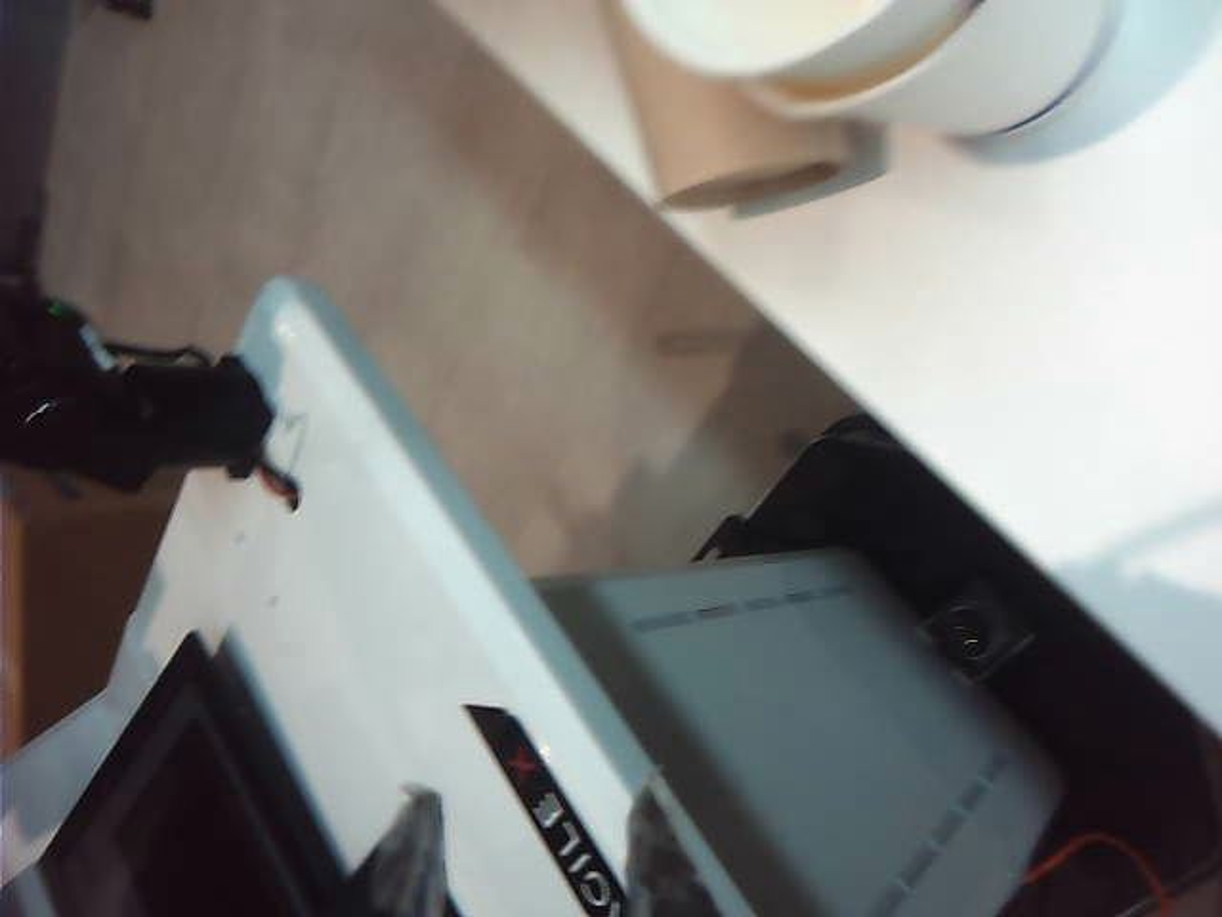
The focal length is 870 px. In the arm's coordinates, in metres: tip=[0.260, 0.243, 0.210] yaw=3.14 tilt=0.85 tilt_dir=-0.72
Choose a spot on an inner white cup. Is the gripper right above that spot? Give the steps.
Inner white cup: pixel (739, 39)
Where the gripper would land: (1039, 588)
Gap right in the image ~ -0.019 m
Gap up in the image ~ 0.108 m
Image right, in the arm's axes = (cos(yaw), sin(yaw)) = (cos(3.14), sin(3.14)) = (-1.000, 0.002)
Image up, in the arm's axes = (-sin(yaw), cos(yaw)) = (-0.002, -1.000)
Move = gap right * image right + gap up * image up = -0.019 * (-1.000, 0.002) + 0.108 * (-0.002, -1.000) = (0.019, -0.108) m
Goal = tip + move = (0.260, 0.243) + (0.019, -0.108) = (0.279, 0.135) m
Distance to move = sqrt(0.019**2 + (-0.108)**2) = 0.110 m
Lined up (within 0.02 m)? 0.110 >= 0.02, so no
